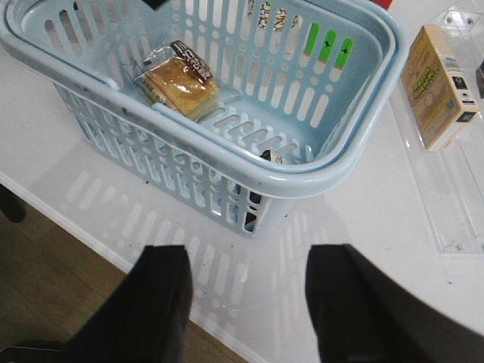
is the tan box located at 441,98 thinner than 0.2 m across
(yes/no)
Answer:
yes
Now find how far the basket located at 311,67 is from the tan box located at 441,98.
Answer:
18.3 cm
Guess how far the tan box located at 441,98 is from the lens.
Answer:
46.8 cm
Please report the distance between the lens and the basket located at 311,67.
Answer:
41.0 cm
